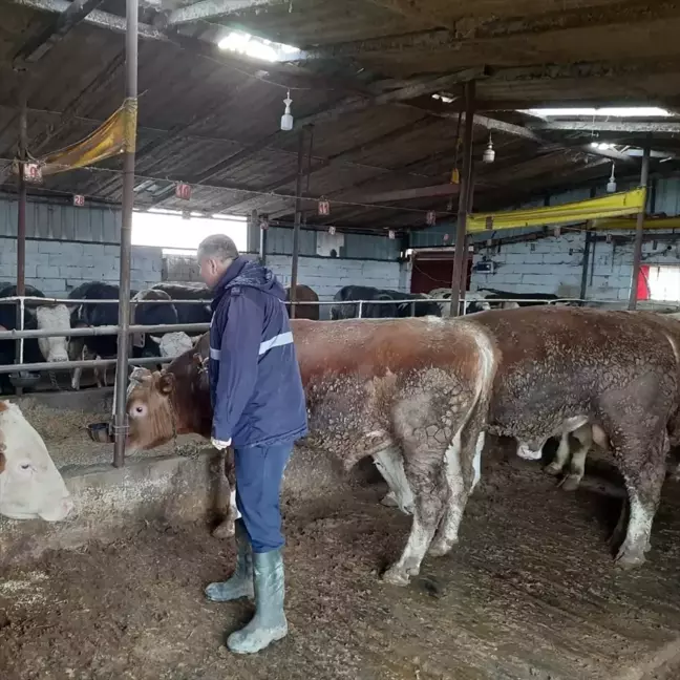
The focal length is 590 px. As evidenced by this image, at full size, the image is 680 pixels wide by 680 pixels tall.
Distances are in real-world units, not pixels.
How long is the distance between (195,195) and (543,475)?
11564 mm

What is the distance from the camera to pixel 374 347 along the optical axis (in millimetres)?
3568

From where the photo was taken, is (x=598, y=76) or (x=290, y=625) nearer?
(x=290, y=625)

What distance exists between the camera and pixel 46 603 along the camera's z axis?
9.66ft

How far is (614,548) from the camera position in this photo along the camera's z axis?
12.7ft

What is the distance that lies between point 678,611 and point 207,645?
8.07ft

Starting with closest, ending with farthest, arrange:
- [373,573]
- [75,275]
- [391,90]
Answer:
[373,573], [391,90], [75,275]

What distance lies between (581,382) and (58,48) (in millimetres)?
6922

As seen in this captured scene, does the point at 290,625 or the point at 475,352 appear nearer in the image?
the point at 290,625

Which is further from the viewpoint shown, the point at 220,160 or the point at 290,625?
the point at 220,160

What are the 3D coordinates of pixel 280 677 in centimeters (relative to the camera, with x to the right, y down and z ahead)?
(-25, 143, 250)

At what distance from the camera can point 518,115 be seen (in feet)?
31.6

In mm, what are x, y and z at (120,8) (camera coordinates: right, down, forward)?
(-2407, -3624, 6469)

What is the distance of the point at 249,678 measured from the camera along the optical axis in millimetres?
2475

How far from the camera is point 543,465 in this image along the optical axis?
18.2 ft

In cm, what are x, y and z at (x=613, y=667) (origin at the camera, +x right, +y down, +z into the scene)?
(122, 147, 264)

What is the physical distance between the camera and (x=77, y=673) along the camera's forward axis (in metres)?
2.45

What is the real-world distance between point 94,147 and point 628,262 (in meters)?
14.2

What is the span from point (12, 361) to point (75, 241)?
777 centimetres

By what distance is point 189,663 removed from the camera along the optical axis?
2.55m

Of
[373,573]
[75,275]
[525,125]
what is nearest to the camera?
[373,573]

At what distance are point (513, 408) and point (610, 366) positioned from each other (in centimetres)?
66

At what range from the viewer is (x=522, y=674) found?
2.58m
